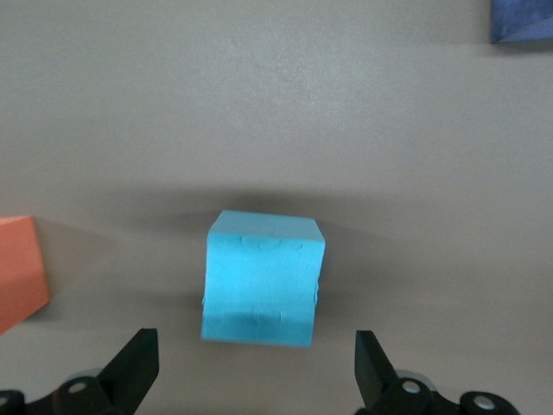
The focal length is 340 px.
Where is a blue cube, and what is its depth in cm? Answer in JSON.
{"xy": [263, 257], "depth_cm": 17.2}
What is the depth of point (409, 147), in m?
0.220
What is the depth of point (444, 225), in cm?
23.1
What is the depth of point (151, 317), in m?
0.243
